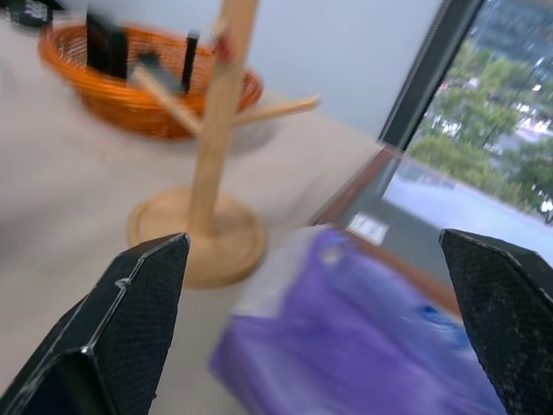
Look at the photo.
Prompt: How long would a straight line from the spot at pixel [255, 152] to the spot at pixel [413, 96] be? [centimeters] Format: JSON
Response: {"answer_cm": 41.0}

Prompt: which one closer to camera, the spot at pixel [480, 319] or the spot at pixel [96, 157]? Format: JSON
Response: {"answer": "spot at pixel [480, 319]"}

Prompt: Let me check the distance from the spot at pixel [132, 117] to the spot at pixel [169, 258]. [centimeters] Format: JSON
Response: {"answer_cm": 33.7}

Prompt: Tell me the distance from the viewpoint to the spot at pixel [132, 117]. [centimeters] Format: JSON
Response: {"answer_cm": 38.1}

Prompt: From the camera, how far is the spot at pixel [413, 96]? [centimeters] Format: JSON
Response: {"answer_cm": 70.1}

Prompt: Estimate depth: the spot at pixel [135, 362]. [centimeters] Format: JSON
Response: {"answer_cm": 6.9}

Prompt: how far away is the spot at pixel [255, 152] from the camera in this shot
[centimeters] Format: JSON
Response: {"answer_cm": 46.0}

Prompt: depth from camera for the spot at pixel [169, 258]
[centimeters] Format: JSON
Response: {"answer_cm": 8.8}

